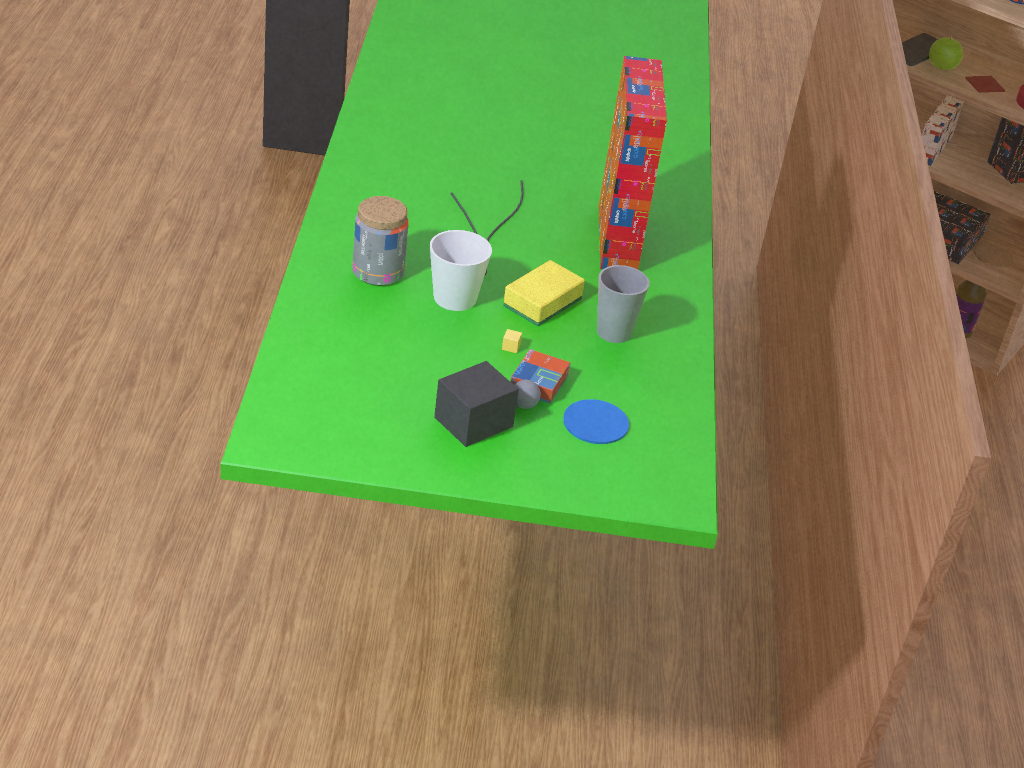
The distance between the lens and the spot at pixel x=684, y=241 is 8.7 feet.
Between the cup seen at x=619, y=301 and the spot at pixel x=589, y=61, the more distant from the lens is the spot at pixel x=589, y=61.
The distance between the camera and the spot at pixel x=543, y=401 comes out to 7.6 feet.
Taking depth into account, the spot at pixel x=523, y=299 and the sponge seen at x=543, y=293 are 0.1 feet apart.
